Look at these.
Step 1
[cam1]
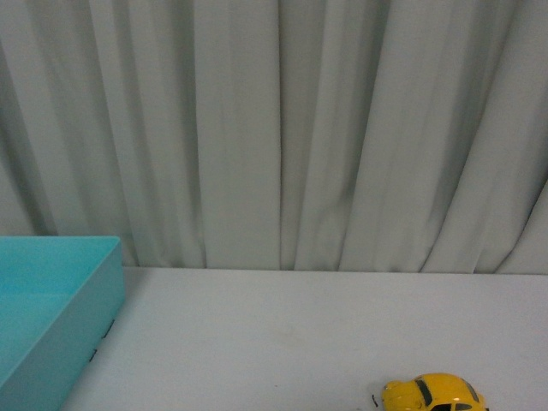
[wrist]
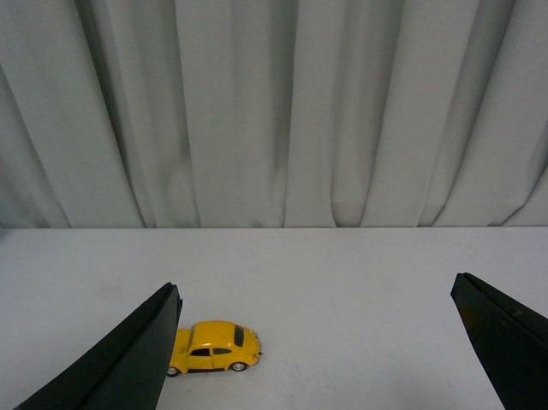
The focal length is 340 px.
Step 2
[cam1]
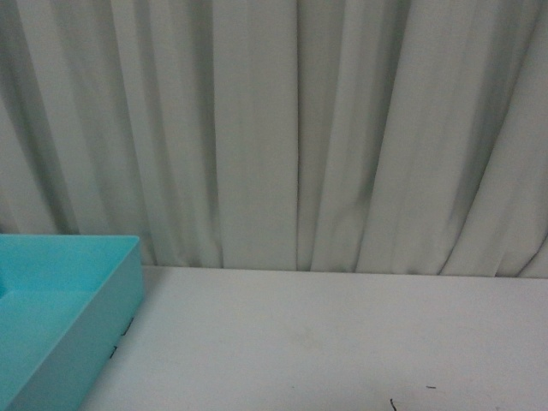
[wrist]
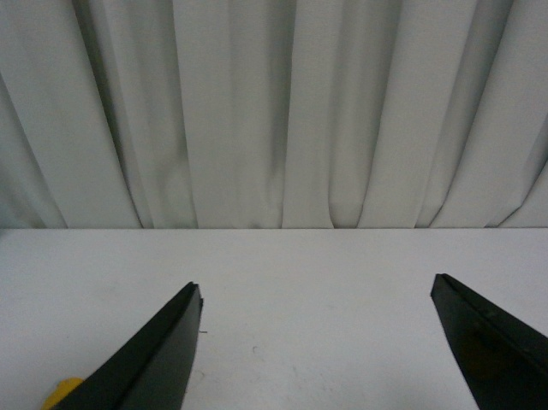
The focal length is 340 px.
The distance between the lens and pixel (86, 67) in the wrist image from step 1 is 43.2 centimeters.
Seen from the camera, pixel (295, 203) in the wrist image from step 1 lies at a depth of 55.0 centimeters.
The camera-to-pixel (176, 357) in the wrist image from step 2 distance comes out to 8.1 centimeters.
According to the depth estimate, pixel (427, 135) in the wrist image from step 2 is 46.2 centimeters from the camera.
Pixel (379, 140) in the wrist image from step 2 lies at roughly 47.4 centimeters from the camera.
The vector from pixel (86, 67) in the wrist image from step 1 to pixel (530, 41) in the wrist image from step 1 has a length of 54.1 centimeters.
